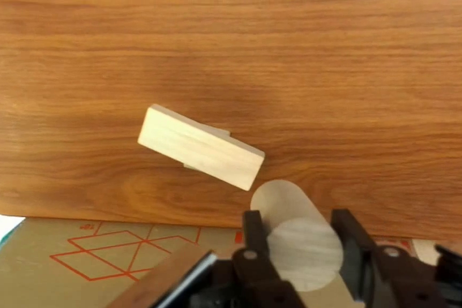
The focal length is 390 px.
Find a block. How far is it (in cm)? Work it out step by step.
Pixel: (174, 135)
Opposite edges: (143, 122), (257, 173)
Size in pixels = sqrt((257 - 143)**2 + (173 - 122)**2) = 125 px
Actual size ~ 9.0 cm
Distance = focal length * actual size / size in pixels = 390 * 9.0 / 125 = 28.1 cm
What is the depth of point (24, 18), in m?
0.309
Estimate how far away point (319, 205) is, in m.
0.339
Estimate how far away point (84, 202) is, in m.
0.373
